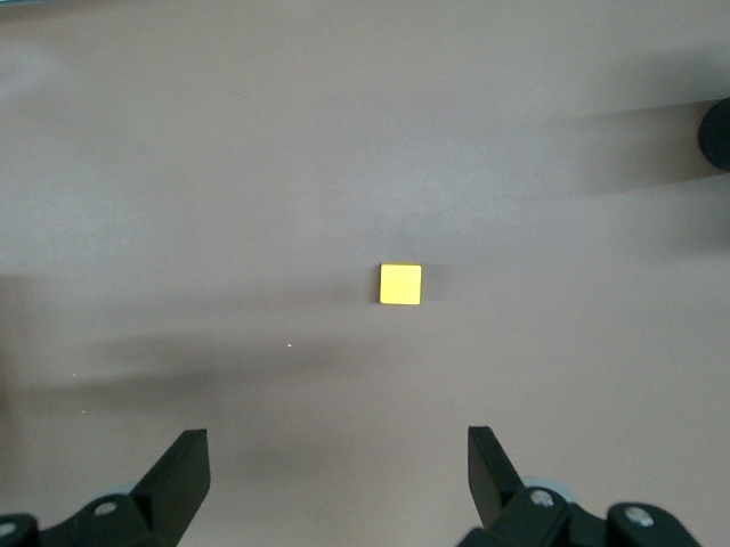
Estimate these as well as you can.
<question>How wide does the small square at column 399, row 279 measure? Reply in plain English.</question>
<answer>About 48 millimeters, judging by the image.</answer>
